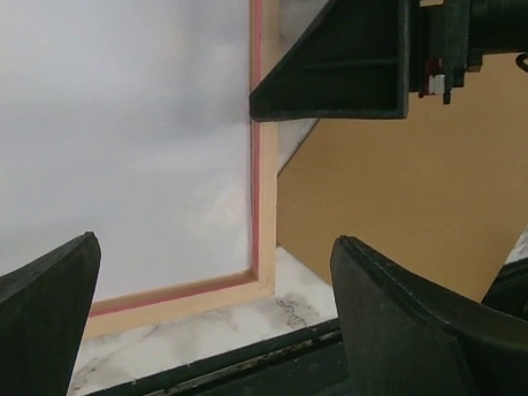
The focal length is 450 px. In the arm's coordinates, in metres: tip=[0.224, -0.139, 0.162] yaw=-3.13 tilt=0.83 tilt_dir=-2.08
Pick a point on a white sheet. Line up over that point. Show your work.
White sheet: pixel (38, 82)
Where the gripper would land: (111, 183)
Error right in the picture ≈ -0.038 m
Error up in the picture ≈ 0.060 m
Picture right, in the arm's axes = (cos(yaw), sin(yaw)) = (cos(-3.13), sin(-3.13)) = (-1.000, -0.012)
Picture up, in the arm's axes = (-sin(yaw), cos(yaw)) = (0.012, -1.000)
Move = error right × picture right + error up × picture up = -0.038 × (-1.000, -0.012) + 0.060 × (0.012, -1.000) = (0.039, -0.060) m
New position = tip + move = (0.224, -0.139) + (0.039, -0.060) = (0.263, -0.199) m
Distance to move = √(0.039² + (-0.060)²) = 0.072 m
Lined up to begin with (within 0.02 m)? 0.072 ≥ 0.02, so no
